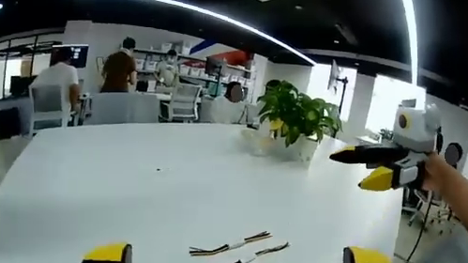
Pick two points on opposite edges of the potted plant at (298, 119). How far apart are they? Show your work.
Real size ≈ 31.5 cm
Edges: (269, 89), (319, 141)
Apparent size = sqrt((319 - 269)^2 + (141 - 89)^2) = 72 px
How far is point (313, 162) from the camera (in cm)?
87.4
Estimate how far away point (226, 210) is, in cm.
41.3
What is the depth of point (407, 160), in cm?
21.1
